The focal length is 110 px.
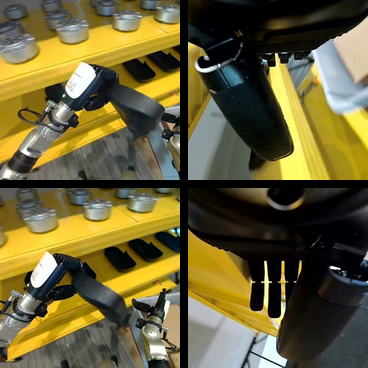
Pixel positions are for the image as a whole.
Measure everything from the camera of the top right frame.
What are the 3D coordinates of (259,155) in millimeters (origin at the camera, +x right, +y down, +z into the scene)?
(-14, 49, 83)

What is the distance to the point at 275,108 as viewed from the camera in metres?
0.07

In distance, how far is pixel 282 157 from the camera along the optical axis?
91 millimetres

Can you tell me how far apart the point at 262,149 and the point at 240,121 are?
0.03 metres

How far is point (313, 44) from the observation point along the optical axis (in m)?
0.07

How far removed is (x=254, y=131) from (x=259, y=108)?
0.02 meters

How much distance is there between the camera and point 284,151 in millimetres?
88

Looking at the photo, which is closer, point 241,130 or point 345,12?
point 345,12

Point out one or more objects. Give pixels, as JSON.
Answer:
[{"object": "plastic box", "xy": [349, 89]}]

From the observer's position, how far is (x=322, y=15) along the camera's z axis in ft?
0.15

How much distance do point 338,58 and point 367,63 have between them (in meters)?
0.13

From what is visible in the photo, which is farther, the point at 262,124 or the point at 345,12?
the point at 262,124

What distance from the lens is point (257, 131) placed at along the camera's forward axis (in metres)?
0.07

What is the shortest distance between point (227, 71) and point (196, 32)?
20mm

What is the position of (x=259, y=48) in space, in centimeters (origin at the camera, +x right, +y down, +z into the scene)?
(-1.1, -2.4, 6.6)

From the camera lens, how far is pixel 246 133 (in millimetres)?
69

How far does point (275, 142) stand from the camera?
0.259 ft
